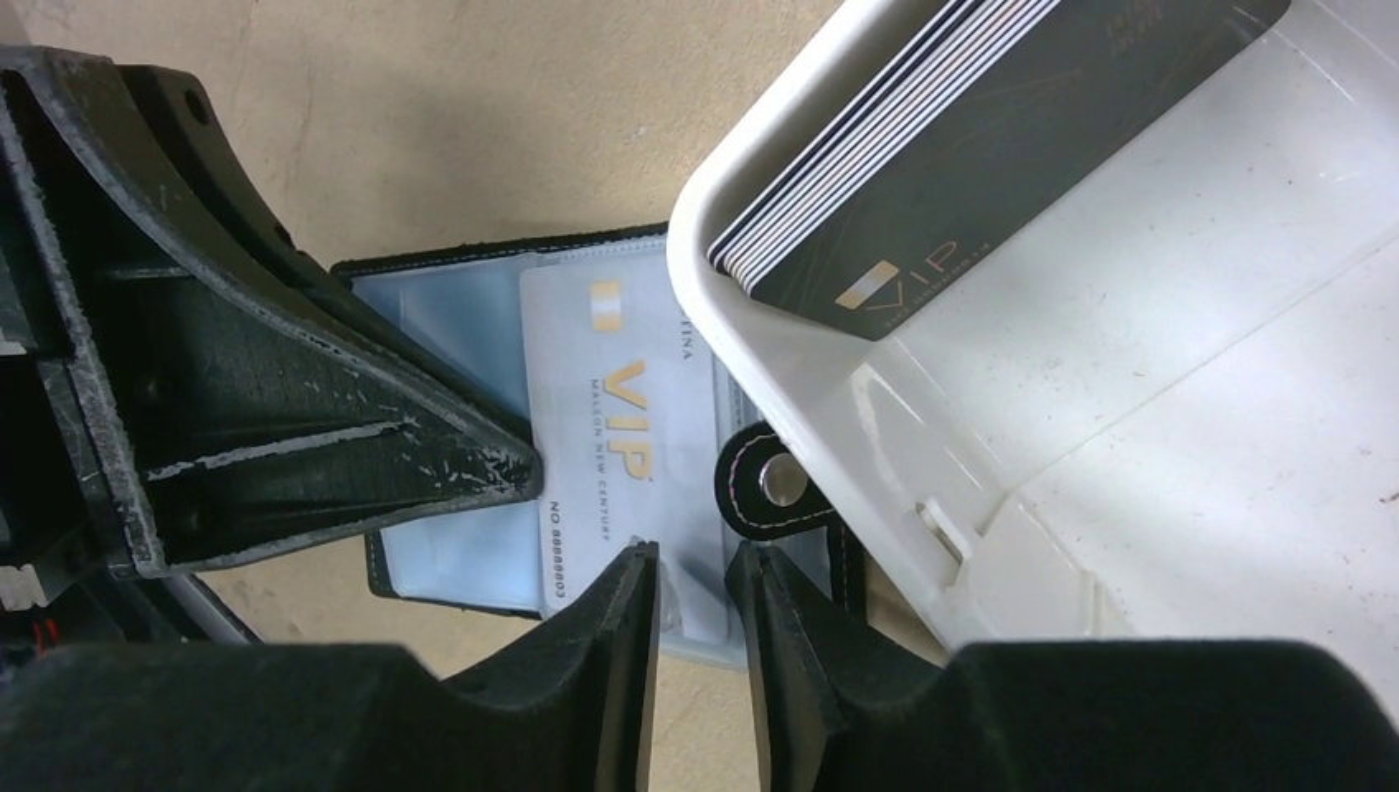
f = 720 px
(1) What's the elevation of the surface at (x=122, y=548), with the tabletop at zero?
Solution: 9.0 cm
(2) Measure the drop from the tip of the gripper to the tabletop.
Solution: 3.3 cm
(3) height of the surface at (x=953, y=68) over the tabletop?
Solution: 5.8 cm
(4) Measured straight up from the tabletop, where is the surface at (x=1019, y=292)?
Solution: 0.0 cm
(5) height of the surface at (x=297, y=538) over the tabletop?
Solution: 6.5 cm
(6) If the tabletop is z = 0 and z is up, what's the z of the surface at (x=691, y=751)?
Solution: 0.0 cm
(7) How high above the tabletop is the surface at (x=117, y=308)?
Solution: 8.8 cm
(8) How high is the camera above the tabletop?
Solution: 15.6 cm
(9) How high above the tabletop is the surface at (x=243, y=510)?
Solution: 7.0 cm
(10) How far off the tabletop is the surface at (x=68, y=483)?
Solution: 9.4 cm
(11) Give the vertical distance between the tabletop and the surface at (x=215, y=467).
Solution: 7.6 cm
